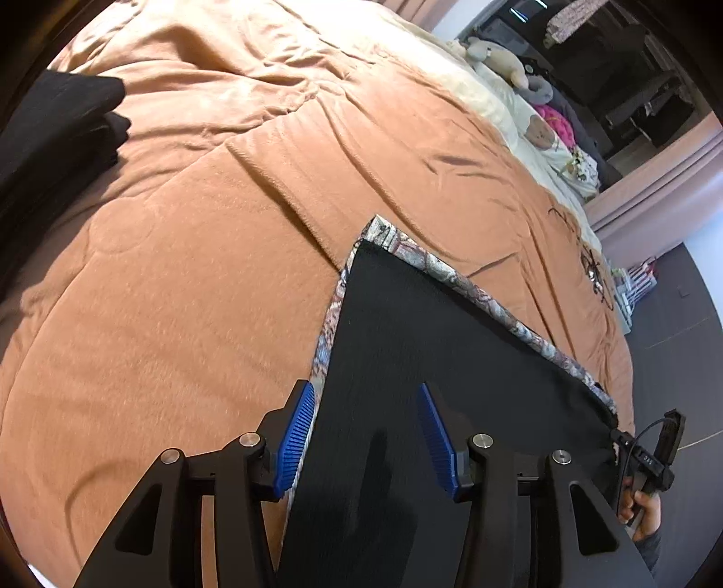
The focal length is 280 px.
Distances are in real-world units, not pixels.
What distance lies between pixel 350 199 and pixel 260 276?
119 millimetres

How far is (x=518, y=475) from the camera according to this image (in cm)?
6.3

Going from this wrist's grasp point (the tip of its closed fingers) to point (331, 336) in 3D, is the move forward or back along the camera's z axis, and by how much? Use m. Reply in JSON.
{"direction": "forward", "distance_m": 0.036}

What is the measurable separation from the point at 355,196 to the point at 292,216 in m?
0.074

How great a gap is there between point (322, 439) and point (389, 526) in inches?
2.83

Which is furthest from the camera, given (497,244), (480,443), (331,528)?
(497,244)

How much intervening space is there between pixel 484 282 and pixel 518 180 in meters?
0.408

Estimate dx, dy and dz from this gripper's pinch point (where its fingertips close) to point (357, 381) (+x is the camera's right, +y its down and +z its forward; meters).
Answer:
(-0.003, 0.006, 0.033)

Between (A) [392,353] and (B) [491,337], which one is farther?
(B) [491,337]

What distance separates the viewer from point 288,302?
0.543 feet

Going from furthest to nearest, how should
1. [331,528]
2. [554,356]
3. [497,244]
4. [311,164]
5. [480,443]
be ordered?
[497,244], [554,356], [311,164], [331,528], [480,443]

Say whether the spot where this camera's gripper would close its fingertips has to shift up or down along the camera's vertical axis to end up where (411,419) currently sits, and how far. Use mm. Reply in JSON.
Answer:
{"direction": "down", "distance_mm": 35}

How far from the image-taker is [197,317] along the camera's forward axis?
0.134 m

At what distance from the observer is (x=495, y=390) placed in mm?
219

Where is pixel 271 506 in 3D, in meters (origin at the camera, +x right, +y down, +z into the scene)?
(-0.048, 0.100, 0.113)

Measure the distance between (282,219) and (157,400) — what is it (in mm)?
146

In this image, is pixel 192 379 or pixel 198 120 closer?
pixel 192 379

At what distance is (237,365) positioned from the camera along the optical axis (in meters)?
0.135

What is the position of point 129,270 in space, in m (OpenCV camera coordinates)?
(-0.139, -0.025, 0.121)

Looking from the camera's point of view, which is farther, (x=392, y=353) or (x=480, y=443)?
(x=392, y=353)

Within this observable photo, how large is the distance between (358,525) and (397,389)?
0.299 ft

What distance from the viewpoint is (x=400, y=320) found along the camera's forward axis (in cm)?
19.7

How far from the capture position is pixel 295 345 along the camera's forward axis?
0.514 feet

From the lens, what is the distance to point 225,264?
155 millimetres

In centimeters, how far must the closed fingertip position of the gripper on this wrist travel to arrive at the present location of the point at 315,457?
4.9

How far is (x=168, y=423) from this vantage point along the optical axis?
10.5 cm

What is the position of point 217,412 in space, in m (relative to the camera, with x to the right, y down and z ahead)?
(-0.074, 0.050, 0.120)
